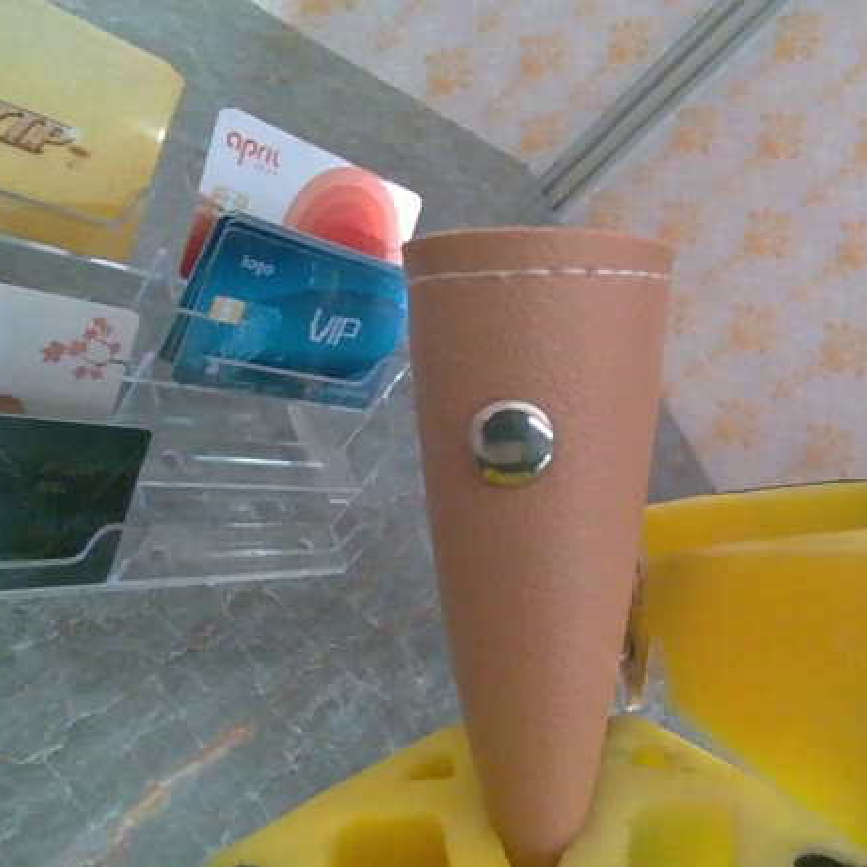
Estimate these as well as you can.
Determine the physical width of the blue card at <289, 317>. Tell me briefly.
Best guess: 5.7 centimetres.
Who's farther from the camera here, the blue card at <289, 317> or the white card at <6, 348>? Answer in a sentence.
The blue card is farther.
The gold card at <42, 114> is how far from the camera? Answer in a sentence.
It's 20.1 centimetres away.
